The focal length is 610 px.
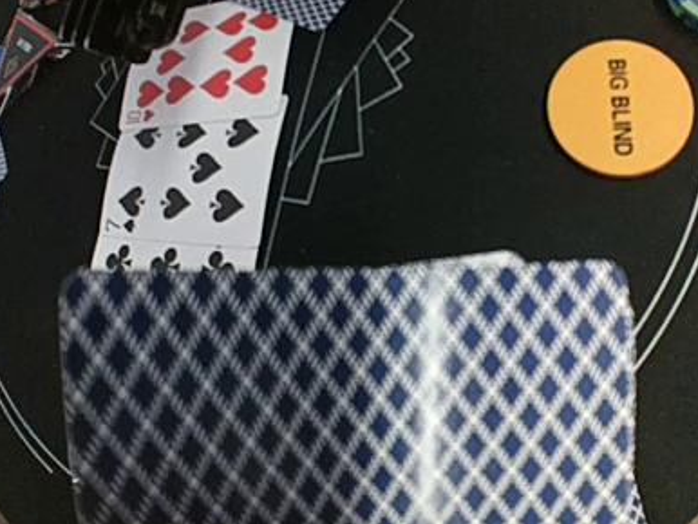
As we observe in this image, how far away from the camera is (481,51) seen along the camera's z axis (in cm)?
20.2

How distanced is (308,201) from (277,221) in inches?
0.54

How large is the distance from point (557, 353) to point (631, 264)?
12.8 centimetres

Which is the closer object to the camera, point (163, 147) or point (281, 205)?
point (281, 205)

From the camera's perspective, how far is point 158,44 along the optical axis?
150mm

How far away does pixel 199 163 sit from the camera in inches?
9.35

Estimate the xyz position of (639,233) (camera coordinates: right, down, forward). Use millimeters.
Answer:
(89, -8, 171)

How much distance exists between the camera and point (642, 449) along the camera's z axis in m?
0.160

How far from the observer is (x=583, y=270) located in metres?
0.062

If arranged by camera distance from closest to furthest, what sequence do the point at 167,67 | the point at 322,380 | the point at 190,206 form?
the point at 322,380 → the point at 190,206 → the point at 167,67

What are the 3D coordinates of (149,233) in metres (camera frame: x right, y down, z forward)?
(-0.082, -0.011, 0.242)

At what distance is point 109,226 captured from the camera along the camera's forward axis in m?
0.253

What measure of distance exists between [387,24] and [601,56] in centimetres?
8.2

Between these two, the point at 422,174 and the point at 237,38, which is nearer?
the point at 422,174

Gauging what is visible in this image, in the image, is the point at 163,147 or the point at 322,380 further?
the point at 163,147

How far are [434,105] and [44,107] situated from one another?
0.214m

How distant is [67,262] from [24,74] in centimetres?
12.0

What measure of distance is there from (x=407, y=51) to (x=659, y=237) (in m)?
0.111

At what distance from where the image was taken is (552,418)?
0.060m

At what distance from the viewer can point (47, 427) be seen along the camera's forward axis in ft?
0.819

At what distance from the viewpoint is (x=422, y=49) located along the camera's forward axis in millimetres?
212

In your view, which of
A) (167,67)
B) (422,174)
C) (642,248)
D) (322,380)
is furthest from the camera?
(167,67)

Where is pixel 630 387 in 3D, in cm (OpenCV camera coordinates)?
(3.1, 1.4, 6.2)
